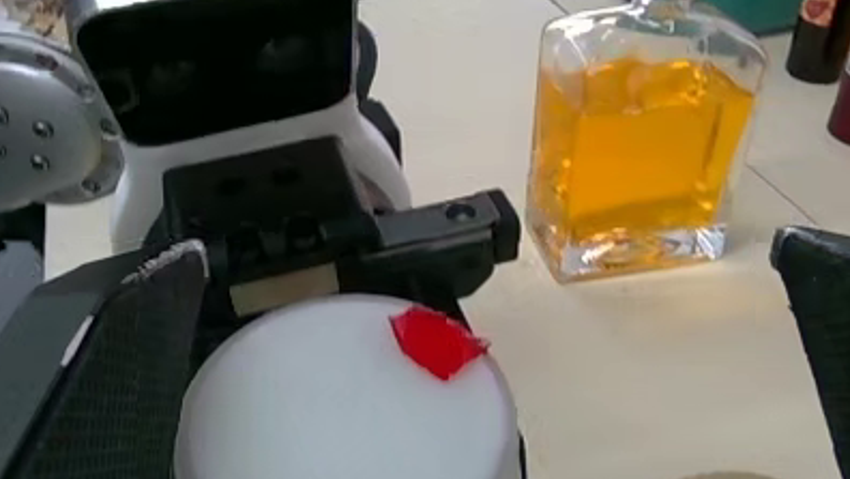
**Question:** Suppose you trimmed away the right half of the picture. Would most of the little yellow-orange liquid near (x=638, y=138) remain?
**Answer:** no

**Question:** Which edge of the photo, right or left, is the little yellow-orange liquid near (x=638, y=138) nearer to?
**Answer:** right

